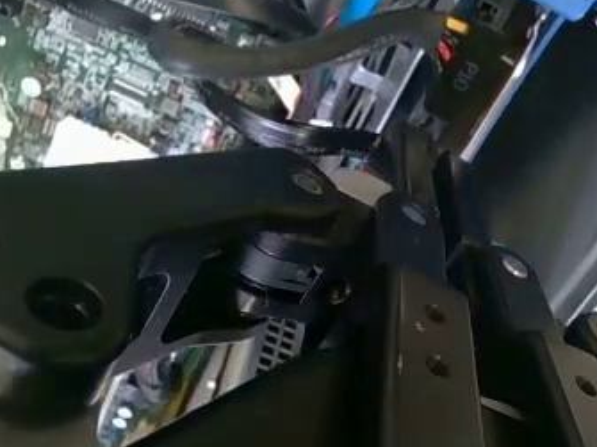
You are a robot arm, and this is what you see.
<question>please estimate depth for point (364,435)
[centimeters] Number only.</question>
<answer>7.7</answer>
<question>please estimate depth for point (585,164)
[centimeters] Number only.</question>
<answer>21.2</answer>
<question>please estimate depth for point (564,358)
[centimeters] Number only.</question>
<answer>9.7</answer>
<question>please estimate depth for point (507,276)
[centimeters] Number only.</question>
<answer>12.1</answer>
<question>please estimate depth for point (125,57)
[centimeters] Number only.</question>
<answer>30.9</answer>
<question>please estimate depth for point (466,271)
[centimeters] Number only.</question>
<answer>12.7</answer>
